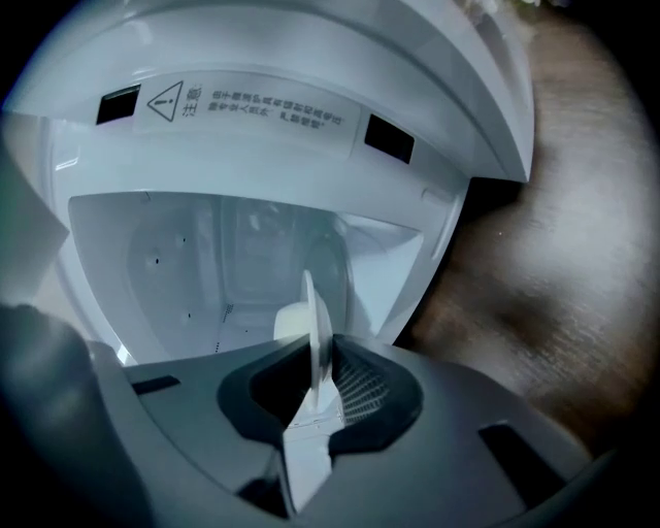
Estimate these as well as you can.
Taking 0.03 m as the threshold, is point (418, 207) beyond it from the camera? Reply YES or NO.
YES
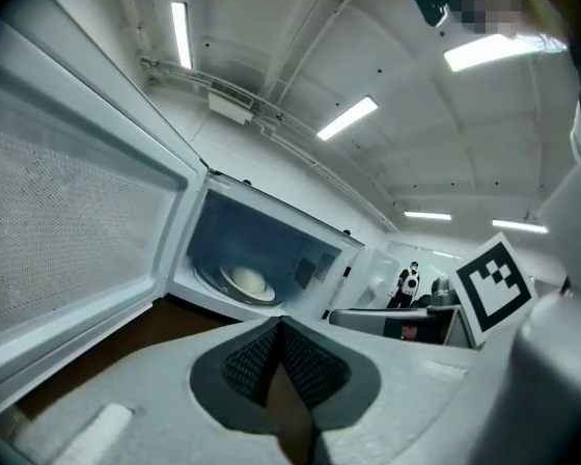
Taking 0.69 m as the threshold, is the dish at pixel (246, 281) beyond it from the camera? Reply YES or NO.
NO
